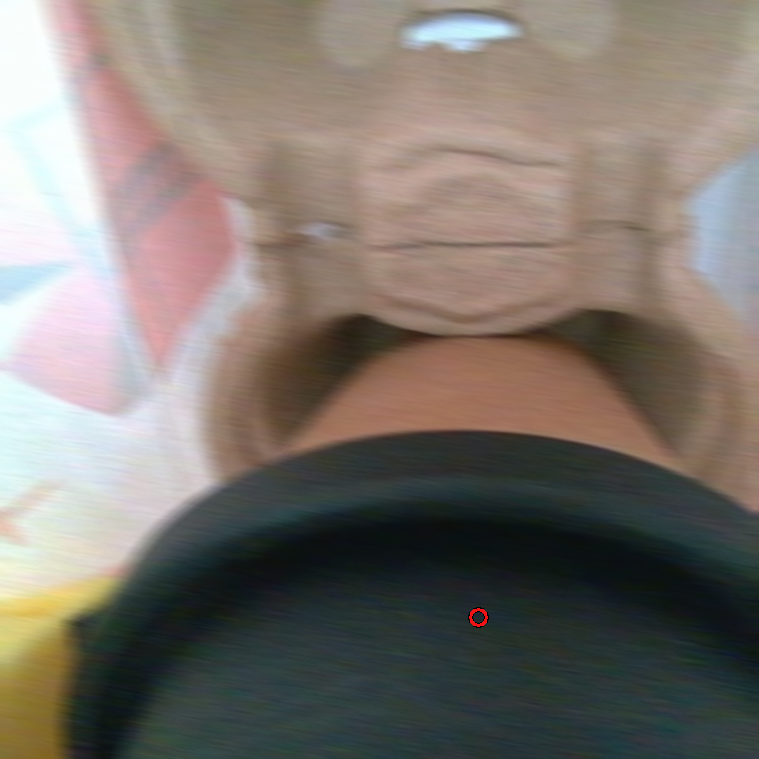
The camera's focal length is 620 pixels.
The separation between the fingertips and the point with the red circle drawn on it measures 0.04 m.
